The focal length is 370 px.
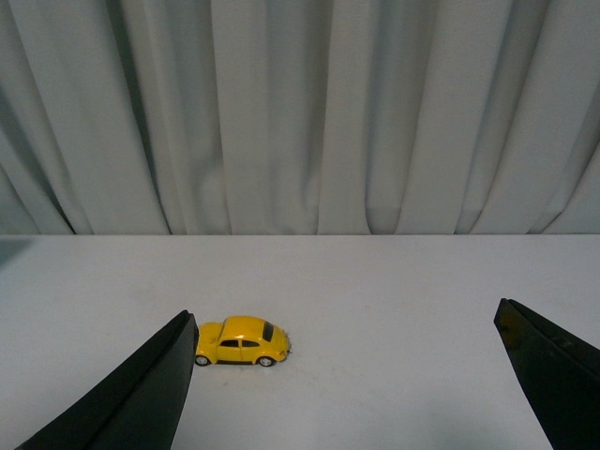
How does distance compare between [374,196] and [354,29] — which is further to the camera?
[374,196]

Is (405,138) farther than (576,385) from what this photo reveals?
Yes

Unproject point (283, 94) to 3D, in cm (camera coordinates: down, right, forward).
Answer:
(-17.4, -2.2, 47.9)

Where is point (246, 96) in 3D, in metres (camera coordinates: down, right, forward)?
(-0.171, -0.069, 0.476)

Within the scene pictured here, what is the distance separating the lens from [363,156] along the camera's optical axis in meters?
0.515

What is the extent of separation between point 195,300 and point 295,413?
21.0 centimetres

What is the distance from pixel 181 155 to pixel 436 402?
446mm

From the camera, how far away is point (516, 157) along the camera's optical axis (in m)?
0.514

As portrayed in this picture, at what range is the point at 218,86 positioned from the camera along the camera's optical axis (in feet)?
1.554

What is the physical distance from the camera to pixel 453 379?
0.384 m

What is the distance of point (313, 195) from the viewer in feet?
1.898

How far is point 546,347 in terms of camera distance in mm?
84

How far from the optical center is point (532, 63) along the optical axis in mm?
446

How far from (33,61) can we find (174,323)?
527 millimetres

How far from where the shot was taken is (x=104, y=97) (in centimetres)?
48.7

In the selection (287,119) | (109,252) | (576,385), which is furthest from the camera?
(109,252)

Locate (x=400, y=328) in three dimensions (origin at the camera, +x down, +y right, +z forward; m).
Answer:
(0.119, 0.120, 0.447)

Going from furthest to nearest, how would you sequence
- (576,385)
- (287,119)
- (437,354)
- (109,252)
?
(109,252) → (287,119) → (437,354) → (576,385)

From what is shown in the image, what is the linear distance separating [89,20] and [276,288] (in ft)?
1.308

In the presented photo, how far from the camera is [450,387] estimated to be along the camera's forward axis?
0.375 metres

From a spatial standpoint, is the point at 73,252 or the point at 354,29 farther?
the point at 73,252

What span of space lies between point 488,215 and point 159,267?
0.514 meters

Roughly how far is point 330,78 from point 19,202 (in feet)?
1.757
